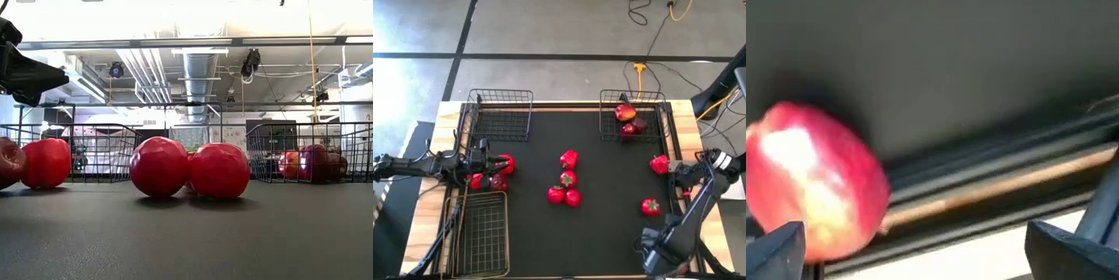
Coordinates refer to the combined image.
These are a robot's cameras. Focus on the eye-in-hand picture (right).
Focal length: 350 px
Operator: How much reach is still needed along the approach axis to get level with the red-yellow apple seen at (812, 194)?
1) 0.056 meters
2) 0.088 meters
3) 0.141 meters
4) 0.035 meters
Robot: 4
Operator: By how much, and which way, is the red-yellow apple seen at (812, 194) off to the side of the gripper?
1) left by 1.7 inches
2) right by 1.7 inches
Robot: 1
